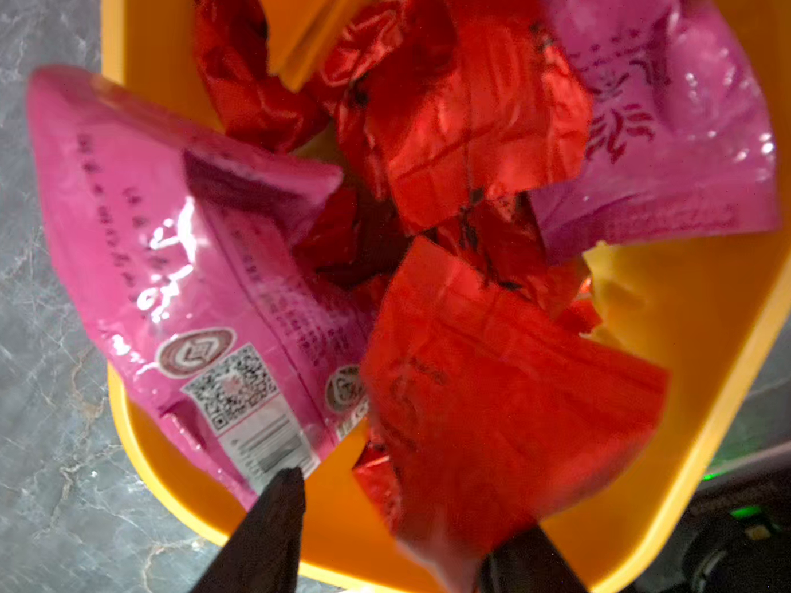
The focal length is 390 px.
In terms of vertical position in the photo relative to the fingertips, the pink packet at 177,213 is further up.
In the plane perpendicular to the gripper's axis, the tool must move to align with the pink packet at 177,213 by 36 mm to the left and 67 mm up.
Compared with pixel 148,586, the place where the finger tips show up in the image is higher.
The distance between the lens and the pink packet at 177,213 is 66 mm.
